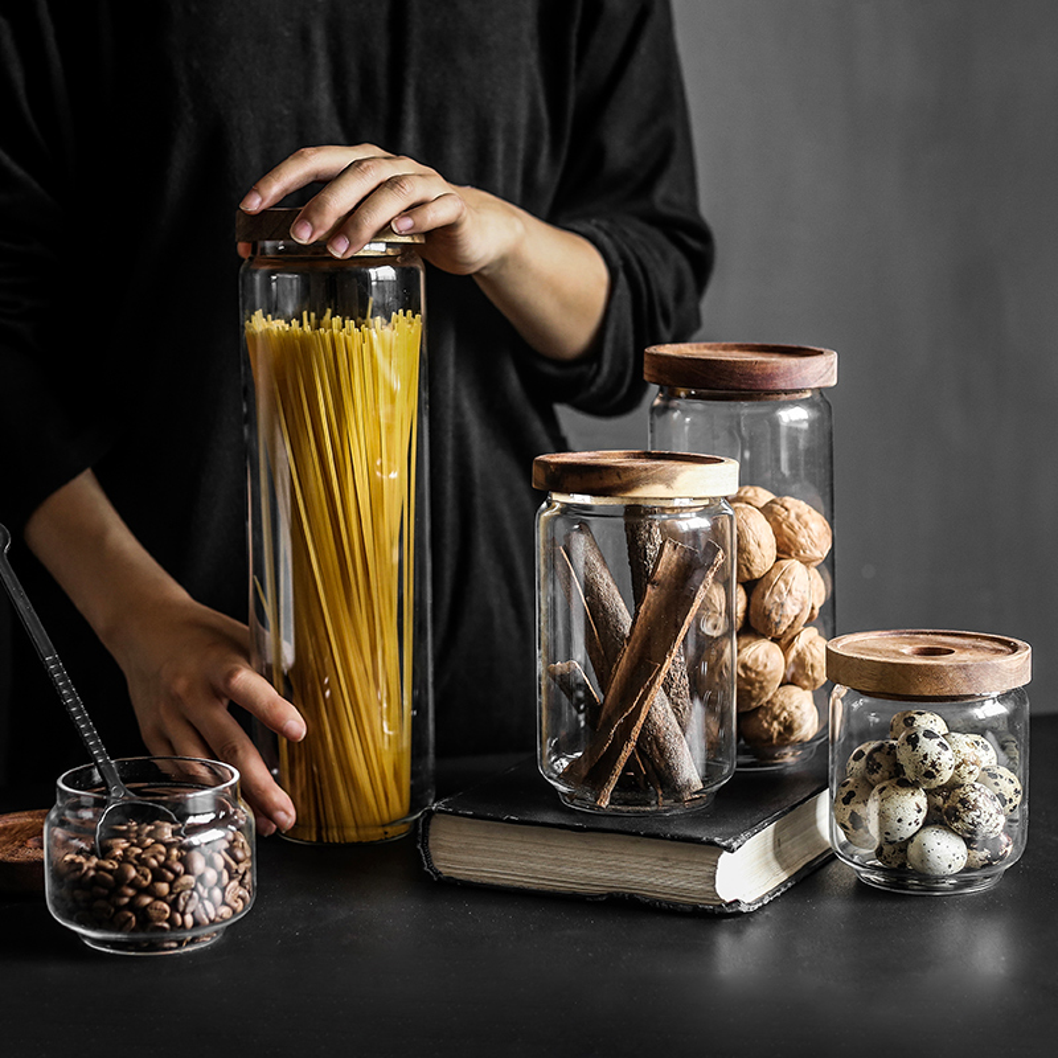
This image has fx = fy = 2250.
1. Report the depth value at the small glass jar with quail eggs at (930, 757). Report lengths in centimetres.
105.4
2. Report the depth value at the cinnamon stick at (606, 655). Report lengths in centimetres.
110.2
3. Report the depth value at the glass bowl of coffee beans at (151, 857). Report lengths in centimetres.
101.8
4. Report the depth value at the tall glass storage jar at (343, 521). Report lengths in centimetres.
115.0
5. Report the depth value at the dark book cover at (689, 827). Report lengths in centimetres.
107.3
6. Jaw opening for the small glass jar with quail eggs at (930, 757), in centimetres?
9.3
